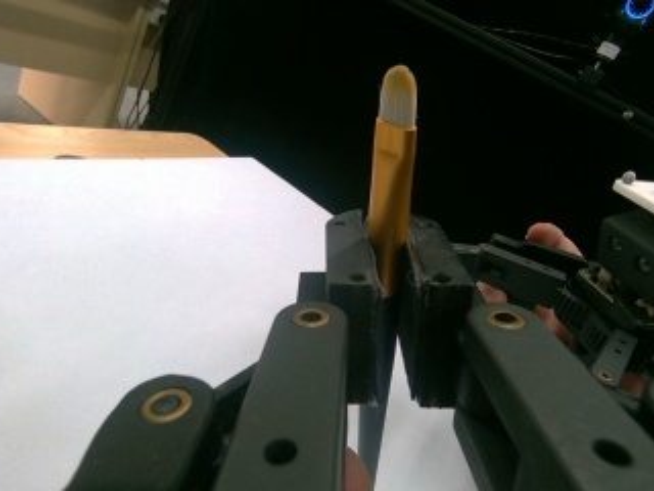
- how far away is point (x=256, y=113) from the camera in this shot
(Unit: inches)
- About 55 inches from the camera.
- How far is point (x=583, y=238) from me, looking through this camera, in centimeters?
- The depth is 106 centimeters.
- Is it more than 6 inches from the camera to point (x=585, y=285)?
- Yes.
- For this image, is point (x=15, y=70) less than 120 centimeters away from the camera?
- No.
